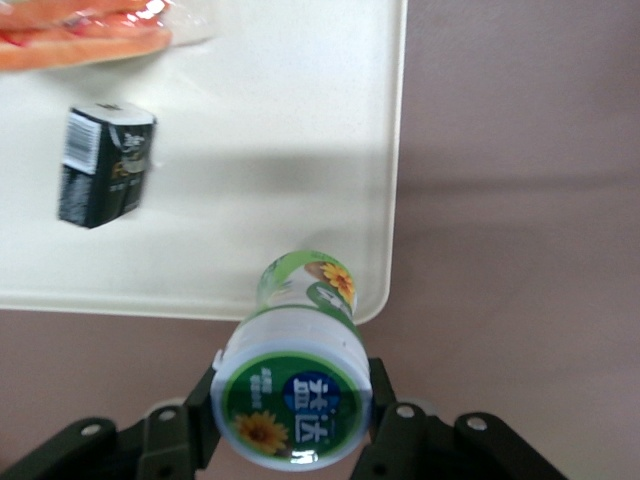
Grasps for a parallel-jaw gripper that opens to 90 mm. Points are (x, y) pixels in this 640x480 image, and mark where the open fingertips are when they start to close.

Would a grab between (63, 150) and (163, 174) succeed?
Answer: Yes

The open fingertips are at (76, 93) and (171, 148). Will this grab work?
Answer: No

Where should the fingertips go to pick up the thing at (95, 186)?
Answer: [[57, 168], [160, 205]]

